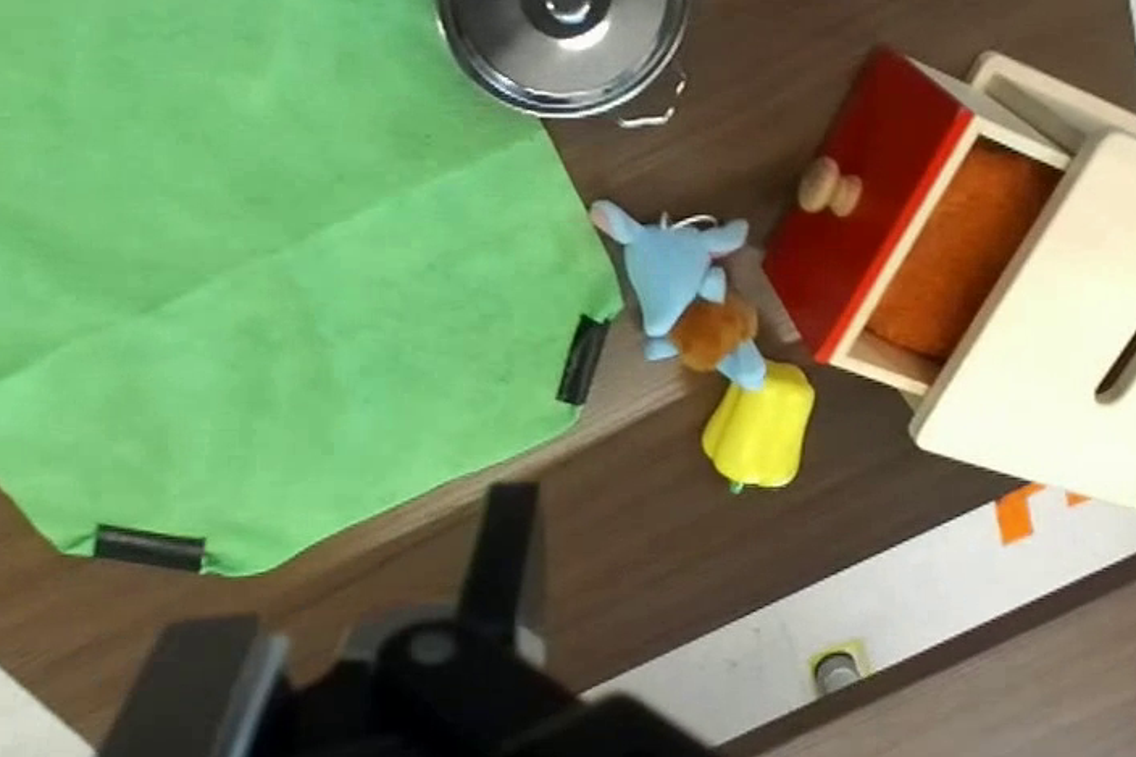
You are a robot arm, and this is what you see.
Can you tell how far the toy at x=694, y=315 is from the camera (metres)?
About 0.535 metres.
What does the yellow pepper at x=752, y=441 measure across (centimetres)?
About 4.5 centimetres.
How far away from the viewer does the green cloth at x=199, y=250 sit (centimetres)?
About 50.0 centimetres.
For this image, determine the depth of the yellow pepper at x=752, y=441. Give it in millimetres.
About 569 millimetres.
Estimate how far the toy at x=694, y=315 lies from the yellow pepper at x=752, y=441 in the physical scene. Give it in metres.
About 0.073 metres.
